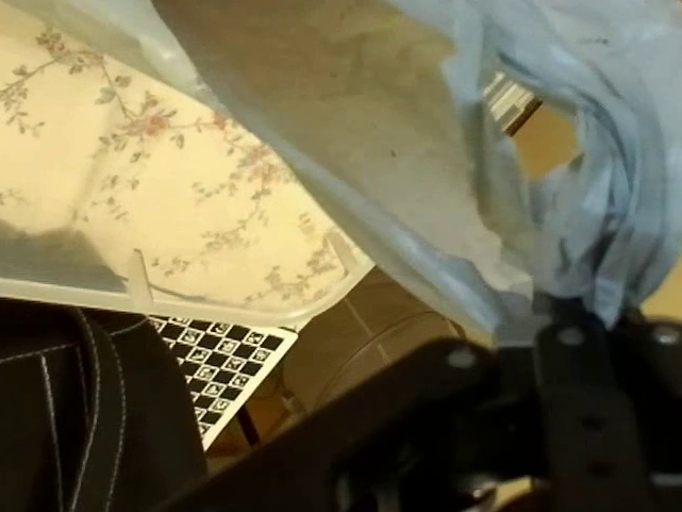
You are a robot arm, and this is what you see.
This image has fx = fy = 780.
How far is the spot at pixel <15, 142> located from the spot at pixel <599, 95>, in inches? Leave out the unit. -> 21
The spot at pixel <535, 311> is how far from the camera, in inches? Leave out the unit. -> 6
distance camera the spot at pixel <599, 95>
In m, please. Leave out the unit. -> 0.13
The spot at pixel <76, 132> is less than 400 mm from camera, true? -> nope
